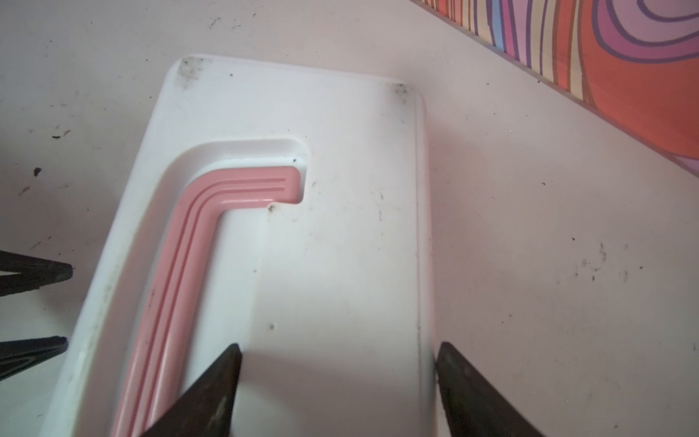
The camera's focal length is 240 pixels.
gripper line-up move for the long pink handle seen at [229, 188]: Left: 4.7 cm / up: 4.8 cm.
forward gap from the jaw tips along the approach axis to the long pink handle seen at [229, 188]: 4.5 cm.
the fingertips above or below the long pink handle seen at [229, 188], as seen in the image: Below.
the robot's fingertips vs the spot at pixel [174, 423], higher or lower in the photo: Higher.
